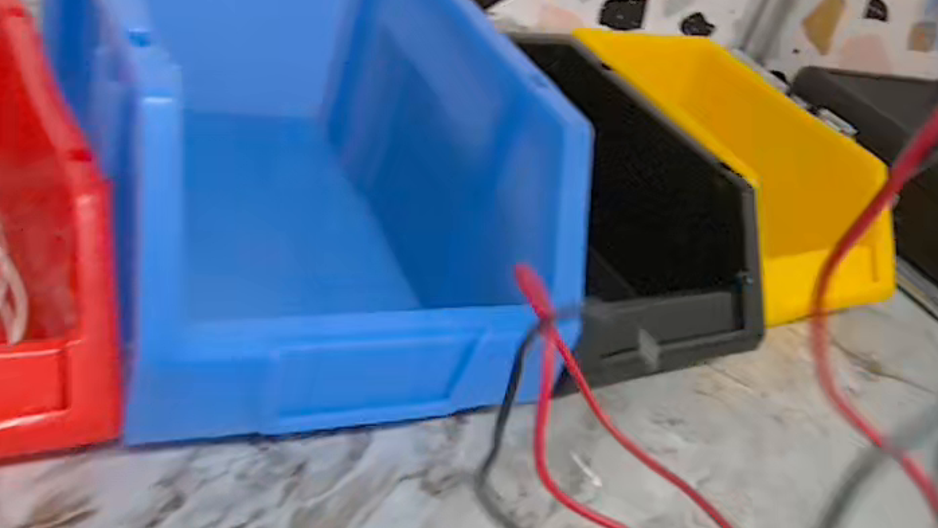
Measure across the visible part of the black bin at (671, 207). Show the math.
Physical size ≈ 13.8 cm
Edge pixels: (628, 82), (682, 365)
Size in the image = √((682 - 628)² + (365 - 82)²) = 288 px
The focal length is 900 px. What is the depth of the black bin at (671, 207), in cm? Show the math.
Depth = focal length · physical size / size in the image = 900 · 13.8 / 288 = 43.1 cm
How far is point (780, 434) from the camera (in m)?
0.401
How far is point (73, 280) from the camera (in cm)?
25.2
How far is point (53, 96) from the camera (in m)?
0.289
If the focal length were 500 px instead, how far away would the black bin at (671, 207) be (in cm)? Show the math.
Depth = focal length · physical size / size in the image = 500 · 13.8 / 288 = 24.0 cm
